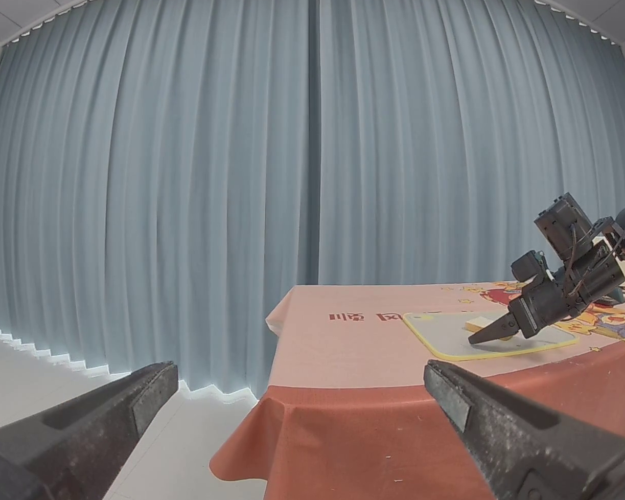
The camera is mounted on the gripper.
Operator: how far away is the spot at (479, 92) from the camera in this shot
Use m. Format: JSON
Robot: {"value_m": 1.3}
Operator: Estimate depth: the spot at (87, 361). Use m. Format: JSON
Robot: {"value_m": 1.3}
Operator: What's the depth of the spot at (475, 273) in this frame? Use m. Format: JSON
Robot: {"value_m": 1.3}
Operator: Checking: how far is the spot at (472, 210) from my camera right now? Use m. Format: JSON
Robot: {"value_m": 1.3}
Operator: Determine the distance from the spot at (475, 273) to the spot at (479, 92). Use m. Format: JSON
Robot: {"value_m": 1.0}
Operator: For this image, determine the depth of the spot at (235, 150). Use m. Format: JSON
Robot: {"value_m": 1.3}
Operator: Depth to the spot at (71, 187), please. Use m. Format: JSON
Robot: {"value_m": 1.2}
